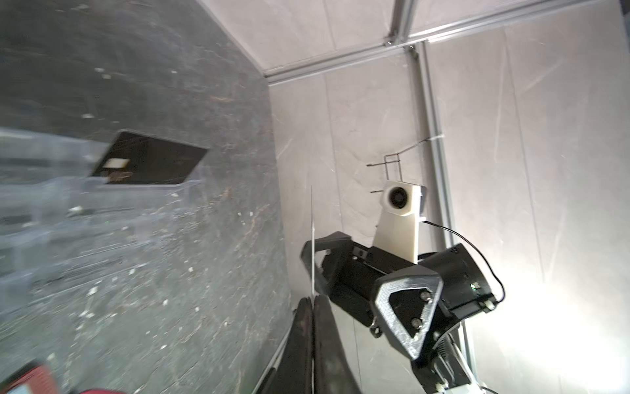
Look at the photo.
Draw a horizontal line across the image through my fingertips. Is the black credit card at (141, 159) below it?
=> no
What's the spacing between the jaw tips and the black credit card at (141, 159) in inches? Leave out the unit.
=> 6.8
